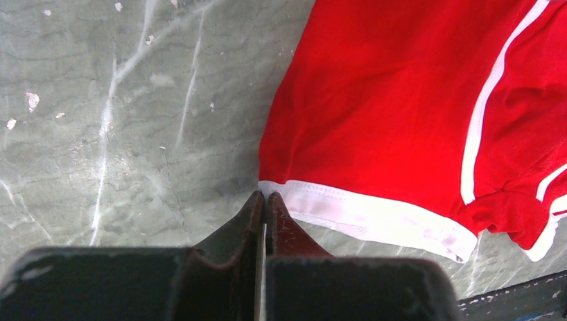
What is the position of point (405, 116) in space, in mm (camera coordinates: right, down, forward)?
(67, -24, 164)

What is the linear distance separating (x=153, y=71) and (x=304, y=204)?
0.10 meters

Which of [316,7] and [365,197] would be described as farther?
[365,197]

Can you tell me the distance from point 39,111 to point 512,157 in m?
0.26

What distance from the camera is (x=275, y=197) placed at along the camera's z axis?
0.13 metres

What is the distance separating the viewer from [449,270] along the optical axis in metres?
0.26

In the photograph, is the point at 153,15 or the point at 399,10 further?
the point at 399,10

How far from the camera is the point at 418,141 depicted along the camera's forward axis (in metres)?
0.17

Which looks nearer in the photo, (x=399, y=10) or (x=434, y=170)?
(x=399, y=10)

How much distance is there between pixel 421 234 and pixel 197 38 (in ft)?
0.62

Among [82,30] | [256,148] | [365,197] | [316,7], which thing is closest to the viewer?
[82,30]

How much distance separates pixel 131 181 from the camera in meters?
0.14

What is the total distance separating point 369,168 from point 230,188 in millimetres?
79

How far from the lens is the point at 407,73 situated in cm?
15.3

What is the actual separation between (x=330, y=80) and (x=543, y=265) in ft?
1.06

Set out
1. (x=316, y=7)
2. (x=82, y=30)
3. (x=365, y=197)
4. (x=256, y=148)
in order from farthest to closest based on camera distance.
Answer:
(x=365, y=197)
(x=256, y=148)
(x=316, y=7)
(x=82, y=30)

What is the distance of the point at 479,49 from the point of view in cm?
15.5

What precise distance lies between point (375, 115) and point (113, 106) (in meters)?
0.12

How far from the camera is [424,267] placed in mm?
34

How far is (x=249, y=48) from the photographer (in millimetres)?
128

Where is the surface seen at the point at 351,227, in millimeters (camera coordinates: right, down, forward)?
(43, 43, 190)

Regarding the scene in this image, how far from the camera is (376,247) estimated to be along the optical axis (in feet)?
0.70

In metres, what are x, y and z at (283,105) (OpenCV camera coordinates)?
(0.000, -0.026, 0.143)
